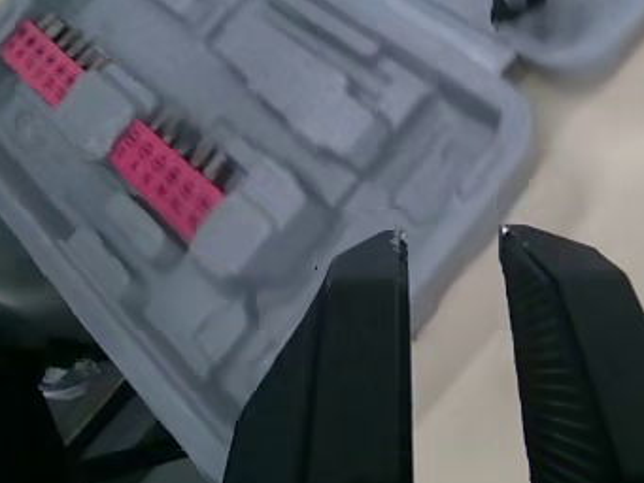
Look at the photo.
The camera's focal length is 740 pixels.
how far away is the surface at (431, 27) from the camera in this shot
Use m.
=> 0.202 meters.
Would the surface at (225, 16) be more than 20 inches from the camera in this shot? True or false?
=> False.
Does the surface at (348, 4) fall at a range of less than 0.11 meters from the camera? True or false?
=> False.
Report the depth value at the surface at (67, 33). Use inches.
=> 10.9 inches.
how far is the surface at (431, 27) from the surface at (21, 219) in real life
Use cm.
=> 14.6 centimeters.
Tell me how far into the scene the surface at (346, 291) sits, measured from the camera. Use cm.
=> 7.8 centimeters.
